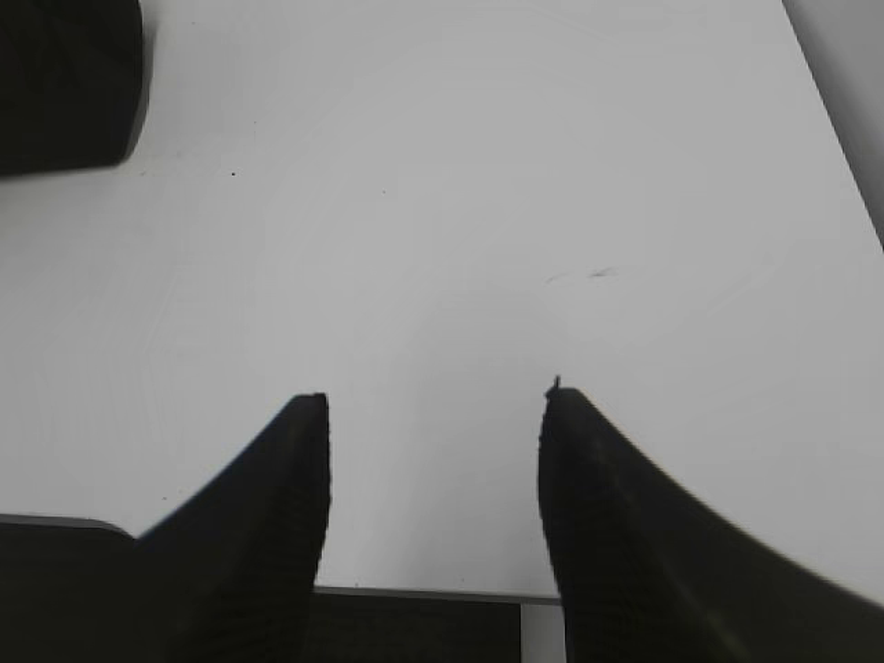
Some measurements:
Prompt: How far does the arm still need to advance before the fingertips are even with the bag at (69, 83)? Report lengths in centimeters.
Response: 21.6 centimeters.

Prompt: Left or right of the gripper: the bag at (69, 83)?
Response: Left.

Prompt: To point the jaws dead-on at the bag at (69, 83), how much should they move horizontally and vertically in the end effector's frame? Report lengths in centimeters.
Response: 15.7 centimeters left / 3.8 centimeters up.

